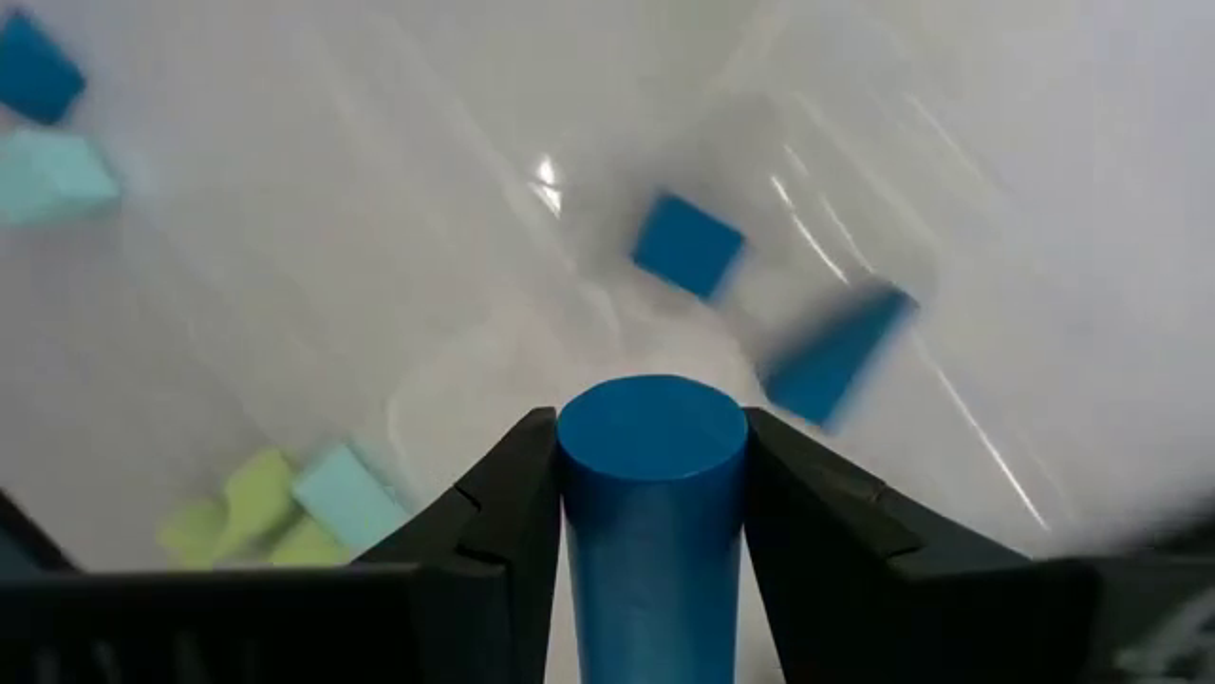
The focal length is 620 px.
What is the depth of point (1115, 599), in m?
0.04
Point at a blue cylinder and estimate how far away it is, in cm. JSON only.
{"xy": [650, 513], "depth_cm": 8.6}
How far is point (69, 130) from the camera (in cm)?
27.4
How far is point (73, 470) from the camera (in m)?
0.33
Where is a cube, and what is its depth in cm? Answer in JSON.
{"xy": [684, 244], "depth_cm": 23.4}
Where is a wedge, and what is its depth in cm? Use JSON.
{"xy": [836, 352], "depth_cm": 24.2}
